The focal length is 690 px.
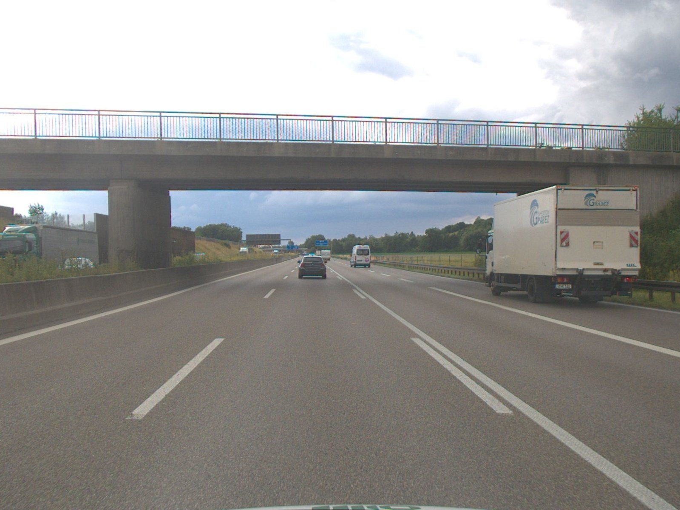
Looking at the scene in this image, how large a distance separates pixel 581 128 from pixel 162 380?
29.8m

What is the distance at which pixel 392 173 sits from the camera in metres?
32.6

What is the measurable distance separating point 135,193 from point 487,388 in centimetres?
2466

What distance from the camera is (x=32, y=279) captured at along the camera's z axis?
15.7 m

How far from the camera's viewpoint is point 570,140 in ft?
110

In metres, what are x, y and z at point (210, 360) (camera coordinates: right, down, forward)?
(-1.86, 1.44, 9.85)

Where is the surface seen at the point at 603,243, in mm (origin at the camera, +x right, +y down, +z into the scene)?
(7411, -304, 19440)

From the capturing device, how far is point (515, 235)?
2387 centimetres

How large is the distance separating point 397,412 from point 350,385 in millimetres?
1348

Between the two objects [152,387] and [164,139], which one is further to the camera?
[164,139]

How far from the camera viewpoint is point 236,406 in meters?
6.90

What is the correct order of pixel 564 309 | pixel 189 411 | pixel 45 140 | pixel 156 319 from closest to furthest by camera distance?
pixel 189 411 < pixel 156 319 < pixel 564 309 < pixel 45 140

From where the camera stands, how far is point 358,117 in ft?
102

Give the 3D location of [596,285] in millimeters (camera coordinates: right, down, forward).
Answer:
(7382, 840, 19847)

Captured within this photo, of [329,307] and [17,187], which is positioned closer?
[329,307]

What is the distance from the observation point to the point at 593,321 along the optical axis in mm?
15794

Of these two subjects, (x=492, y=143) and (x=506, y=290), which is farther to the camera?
(x=492, y=143)

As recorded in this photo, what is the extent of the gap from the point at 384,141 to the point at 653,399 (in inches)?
981

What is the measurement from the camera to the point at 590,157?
33.5 metres

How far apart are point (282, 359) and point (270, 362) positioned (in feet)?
0.86

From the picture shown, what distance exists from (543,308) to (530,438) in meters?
14.6

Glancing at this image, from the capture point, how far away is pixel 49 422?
6.21 m

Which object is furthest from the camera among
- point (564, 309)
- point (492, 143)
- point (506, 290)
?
point (492, 143)
